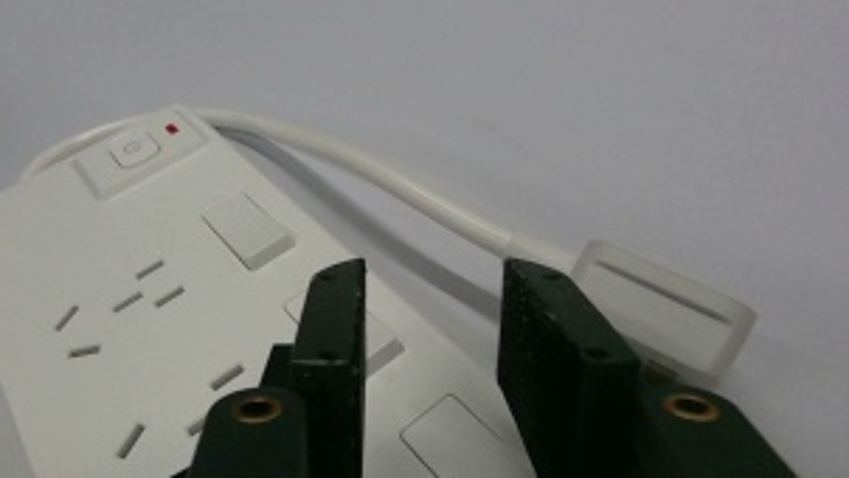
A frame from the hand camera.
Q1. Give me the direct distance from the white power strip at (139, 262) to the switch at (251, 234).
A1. Roughly 3.0 centimeters.

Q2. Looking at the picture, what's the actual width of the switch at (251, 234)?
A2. Roughly 1.3 centimeters.

